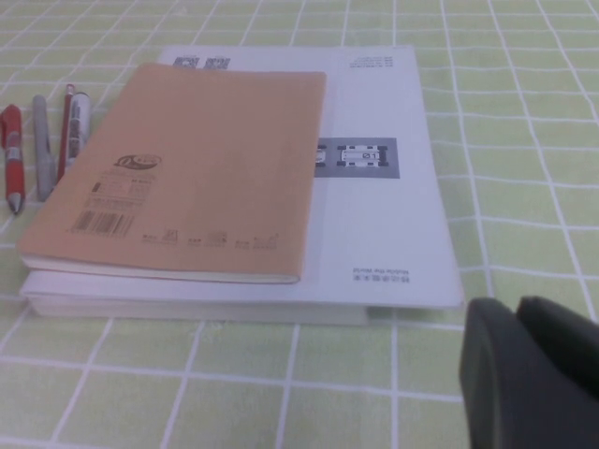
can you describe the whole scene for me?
a brown notebook lies on top of a larger white book or stack on a pale greenish surface with a grid of light lines. a few pens sit to the left, including a red one. a dark gripper part pokes in at the bottom right corner.
How far is the white book at (379,225) away from point (80,69)?
roughly 35 cm
The white book at (379,225) — depth?
roughly 31 cm
Quick one: depth of point (27,326)?
roughly 29 cm
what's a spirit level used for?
it's used to check whether a surface is perfectly horizontal or vertical.
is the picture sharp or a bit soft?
a bit soft
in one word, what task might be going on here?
stacking
Which has the lower depth value, point (490,208) or point (403,342)?
point (403,342)
